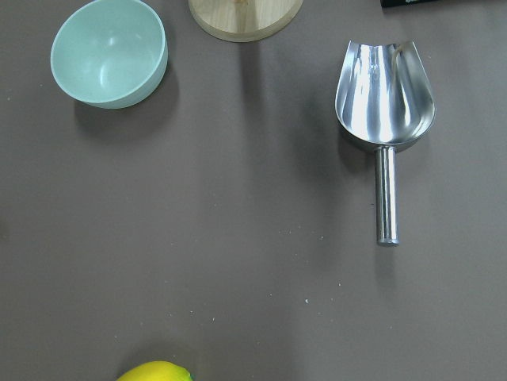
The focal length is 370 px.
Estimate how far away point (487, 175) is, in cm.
37.5
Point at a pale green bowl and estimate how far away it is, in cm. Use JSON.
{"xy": [109, 48], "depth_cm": 45.9}
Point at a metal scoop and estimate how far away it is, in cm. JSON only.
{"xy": [384, 97], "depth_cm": 38.6}
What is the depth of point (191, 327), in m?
0.377
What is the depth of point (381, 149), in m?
0.351
